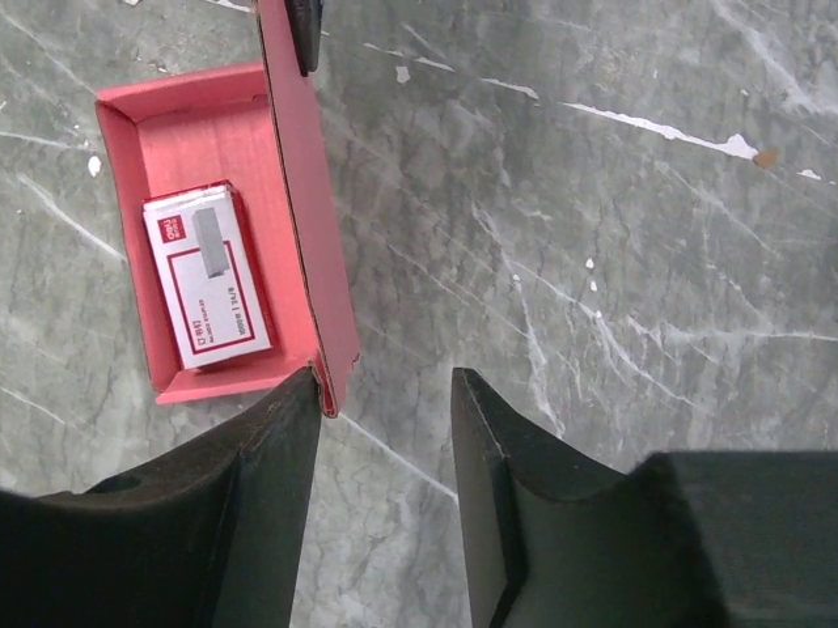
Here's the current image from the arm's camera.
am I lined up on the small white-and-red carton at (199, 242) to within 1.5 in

No

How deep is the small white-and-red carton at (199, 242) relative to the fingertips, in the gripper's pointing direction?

Approximately 9.1 cm.

